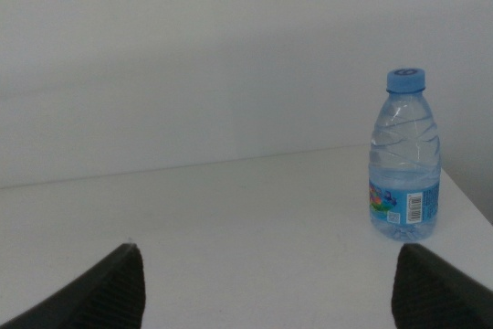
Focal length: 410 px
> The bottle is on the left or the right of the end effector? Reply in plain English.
right
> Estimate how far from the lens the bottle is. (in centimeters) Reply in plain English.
37.7 cm.
